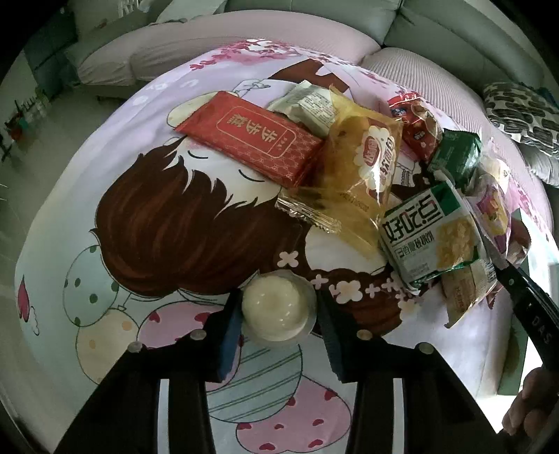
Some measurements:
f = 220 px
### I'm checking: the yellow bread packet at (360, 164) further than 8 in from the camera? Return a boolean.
false

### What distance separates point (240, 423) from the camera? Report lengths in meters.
That's 0.092 m.

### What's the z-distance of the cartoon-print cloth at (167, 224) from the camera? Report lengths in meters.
I'd estimate 0.130 m.

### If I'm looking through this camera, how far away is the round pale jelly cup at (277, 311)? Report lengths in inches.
The depth is 4.0 in.

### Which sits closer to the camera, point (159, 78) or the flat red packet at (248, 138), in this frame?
The closer one is the flat red packet at (248, 138).

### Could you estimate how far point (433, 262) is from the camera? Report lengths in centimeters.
That's 10.6 cm.

